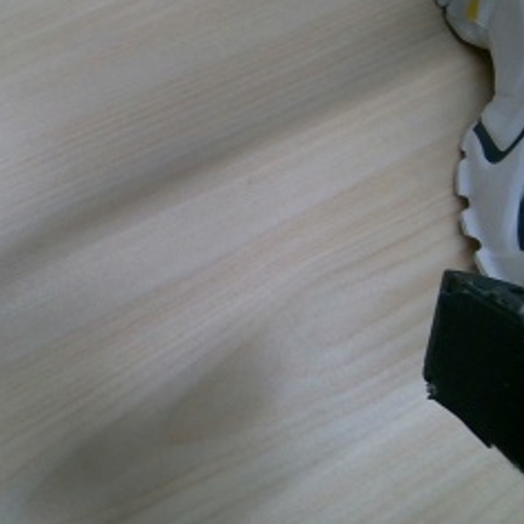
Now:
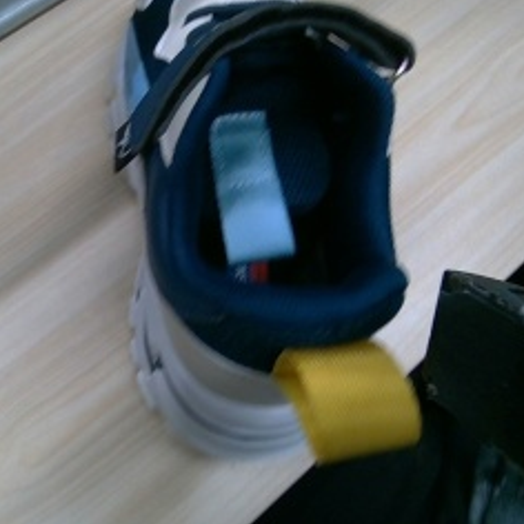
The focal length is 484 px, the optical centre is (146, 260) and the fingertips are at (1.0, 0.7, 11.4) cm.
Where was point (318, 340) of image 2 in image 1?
out of view
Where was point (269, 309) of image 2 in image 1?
out of view
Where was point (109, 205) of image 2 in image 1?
[416, 57]
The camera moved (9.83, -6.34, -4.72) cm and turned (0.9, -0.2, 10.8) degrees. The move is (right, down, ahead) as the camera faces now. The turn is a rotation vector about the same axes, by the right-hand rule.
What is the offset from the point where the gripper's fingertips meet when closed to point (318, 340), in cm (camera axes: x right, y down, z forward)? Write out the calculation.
In image 1: out of view, so can't triangulate
Depth ≈ 12.0 cm
Right of the camera = (x - centre x) * depth / focal length = (318 - 146) * 12.0 / 484 = 4.3 cm
Down from the camera = (y - centre y) * depth / focal length = (340 - 260) * 12.0 / 484 = 2.0 cm
From the fingertips = (right, down, depth) - fingertips = (4.3, 2.0, 12.0) - (1.0, 0.7, 11.4) = (3.3, 1.3, 0.6) cm
If I closed now, would that point be between the fingertips? maybe
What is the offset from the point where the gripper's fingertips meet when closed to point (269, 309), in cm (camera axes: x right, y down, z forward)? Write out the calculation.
In image 1: out of view, so can't triangulate
Depth ≈ 12.1 cm
Right of the camera = (x - centre x) * depth / focal length = (269 - 146) * 12.1 / 484 = 3.1 cm
Down from the camera = (y - centre y) * depth / focal length = (309 - 260) * 12.1 / 484 = 1.2 cm
From the fingertips = (right, down, depth) - fingertips = (3.1, 1.2, 12.1) - (1.0, 0.7, 11.4) = (2.1, 0.5, 0.7) cm
If I closed now, would that point be between the fingertips? maybe
